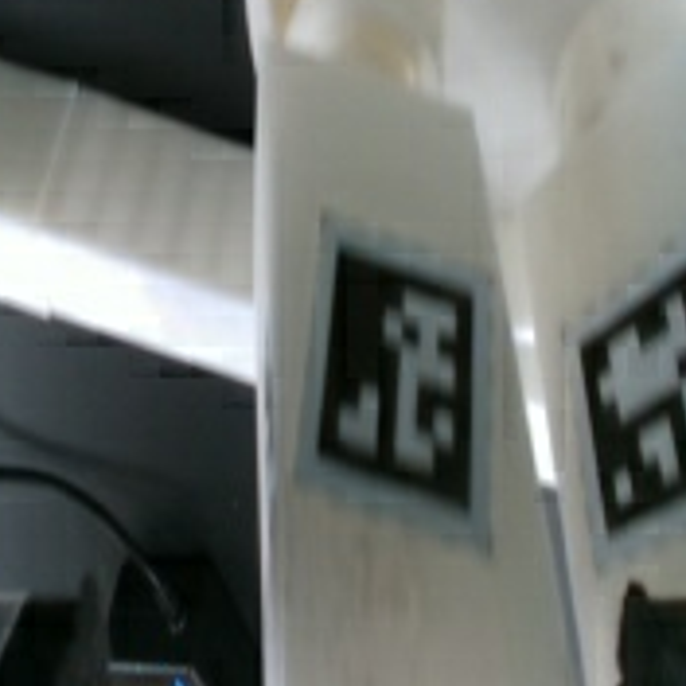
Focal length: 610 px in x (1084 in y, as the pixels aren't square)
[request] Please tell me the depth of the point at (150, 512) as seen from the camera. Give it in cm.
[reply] Looks like 28.3 centimeters.
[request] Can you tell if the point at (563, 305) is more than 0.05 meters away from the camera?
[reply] yes
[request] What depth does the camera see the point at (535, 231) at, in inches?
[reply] Somewhere near 4.7 inches.
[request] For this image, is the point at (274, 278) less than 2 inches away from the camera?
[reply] no
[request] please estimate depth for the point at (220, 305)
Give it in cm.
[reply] 15.1 centimeters or so.
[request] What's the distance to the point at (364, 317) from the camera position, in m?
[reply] The camera is 0.084 meters from the point at (364, 317).
